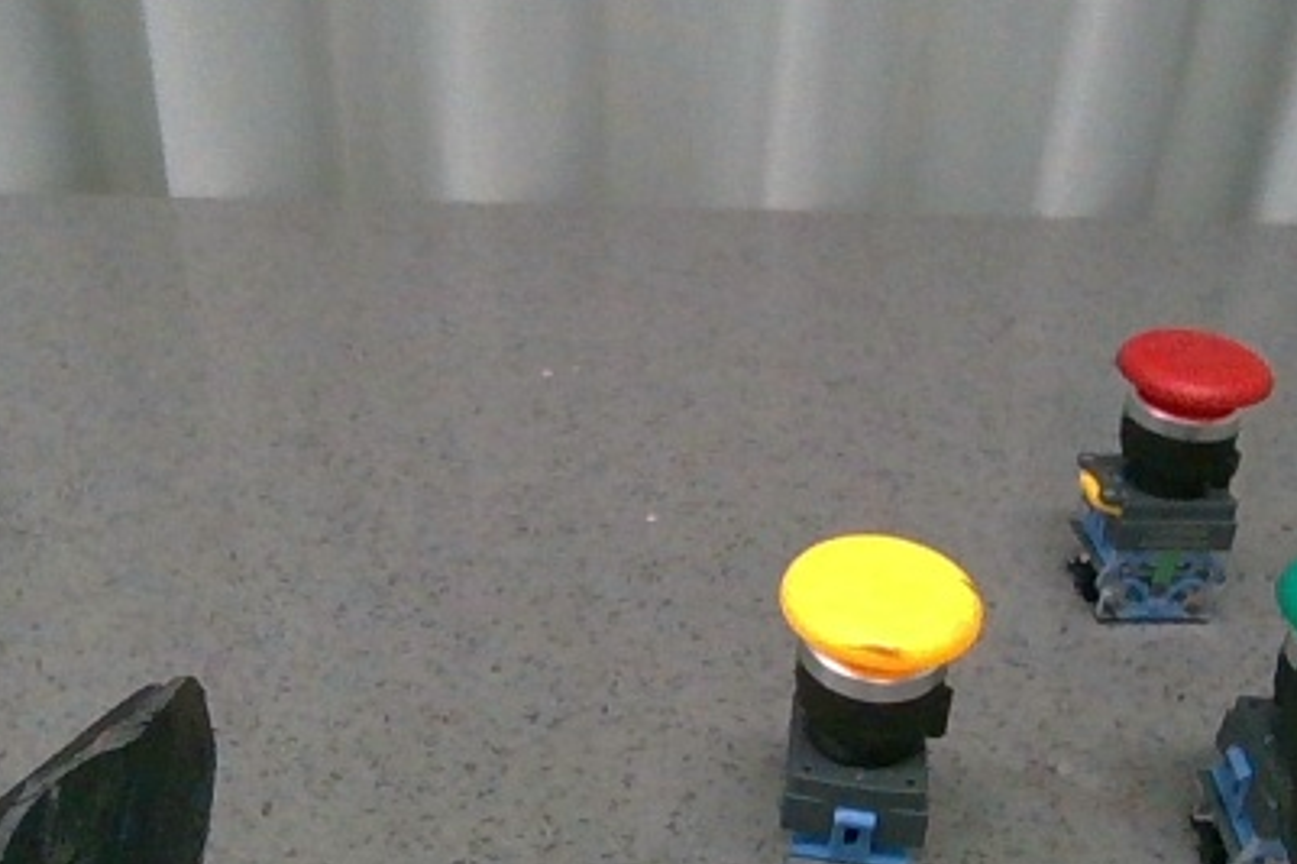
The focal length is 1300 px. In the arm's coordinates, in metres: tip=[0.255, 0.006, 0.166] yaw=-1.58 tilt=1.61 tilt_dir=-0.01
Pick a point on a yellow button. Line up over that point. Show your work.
Yellow button: pixel (881, 609)
Where the gripper would land: below the image
Error right in the image ≈ 0.045 m
Error up in the image ≈ 0.121 m
Image right, in the arm's axes = (cos(yaw), sin(yaw)) = (cos(-1.58), sin(-1.58)) = (-0.009, -1.000)
Image up, in the arm's axes = (-sin(yaw), cos(yaw)) = (1.000, -0.009)
Move = error right × image right + error up × image up = 0.045 × (-0.009, -1.000) + 0.121 × (1.000, -0.009) = (0.121, -0.046) m
Goal = tip + move = (0.255, 0.006) + (0.121, -0.046) = (0.376, -0.040) m
Length of the move = √(0.121² + (-0.046)²) = 0.129 m
Lined up before moving (within 0.02 m)? 0.129 ≥ 0.02, so no
